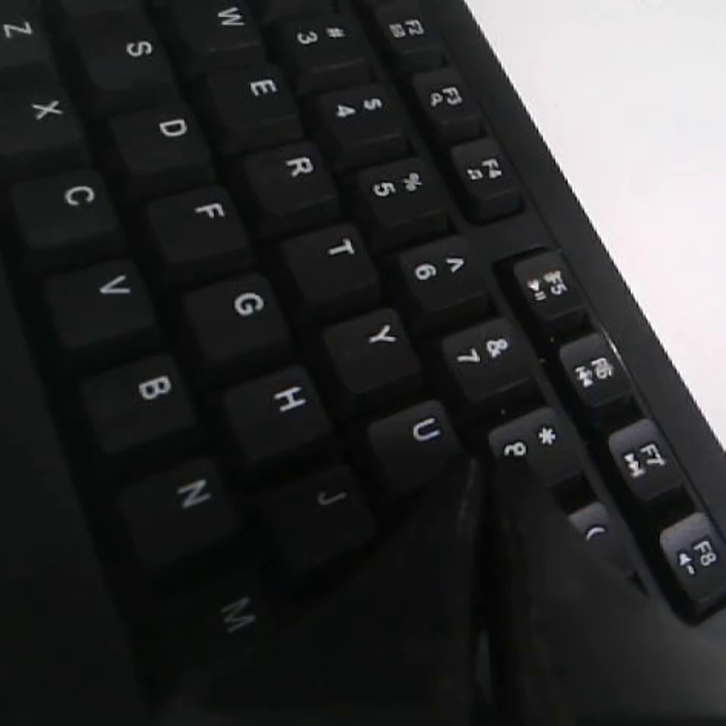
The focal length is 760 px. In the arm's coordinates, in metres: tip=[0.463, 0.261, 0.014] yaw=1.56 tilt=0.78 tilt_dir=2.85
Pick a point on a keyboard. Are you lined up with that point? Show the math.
Keyboard: pixel (300, 269)
Going straight down, the gripper lands at: (473, 555)
Gap right in the image ≈ -0.034 m
Gap up in the image ≈ 0.049 m
Image right, in the arm's axes = (cos(yaw), sin(yaw)) = (cos(1.56), sin(1.56)) = (0.011, 1.000)
Image up, in the arm's axes = (-sin(yaw), cos(yaw)) = (-1.000, 0.011)
Move = gap right * image right + gap up * image up = -0.034 * (0.011, 1.000) + 0.049 * (-1.000, 0.011) = (-0.049, -0.033) m
Goal = tip + move = (0.463, 0.261) + (-0.049, -0.033) = (0.414, 0.228) m
Distance to move = sqrt((-0.049)^2 + (-0.033)^2) = 0.059 m
Lined up (within 0.02 m)? 0.059 >= 0.02, so no
